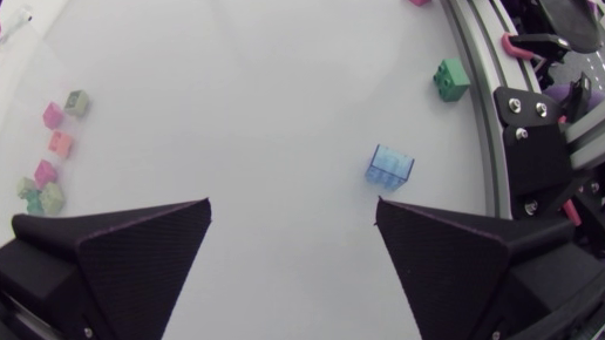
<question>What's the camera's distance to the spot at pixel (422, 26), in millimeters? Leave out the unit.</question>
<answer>262</answer>
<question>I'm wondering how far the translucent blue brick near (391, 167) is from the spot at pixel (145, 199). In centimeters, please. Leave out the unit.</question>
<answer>23.0</answer>
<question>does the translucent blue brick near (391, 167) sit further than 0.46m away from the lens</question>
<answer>no</answer>
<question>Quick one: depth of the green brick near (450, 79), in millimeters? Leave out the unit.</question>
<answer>209</answer>
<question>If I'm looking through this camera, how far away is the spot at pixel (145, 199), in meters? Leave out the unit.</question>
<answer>0.235</answer>
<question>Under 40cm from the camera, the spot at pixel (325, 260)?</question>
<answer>yes</answer>
